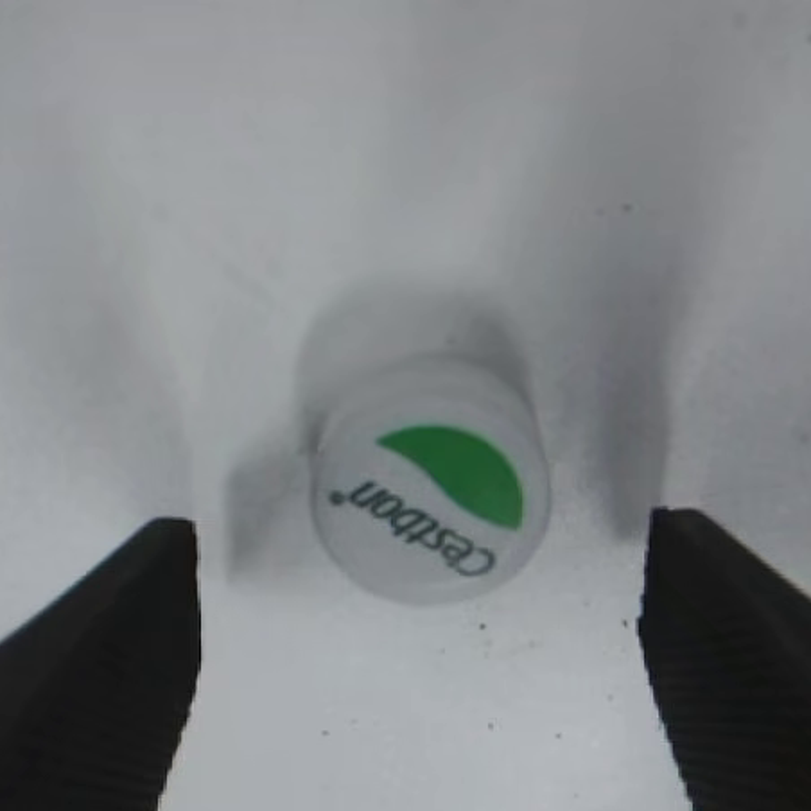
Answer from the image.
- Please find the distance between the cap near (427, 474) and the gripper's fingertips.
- about 2.1 centimeters
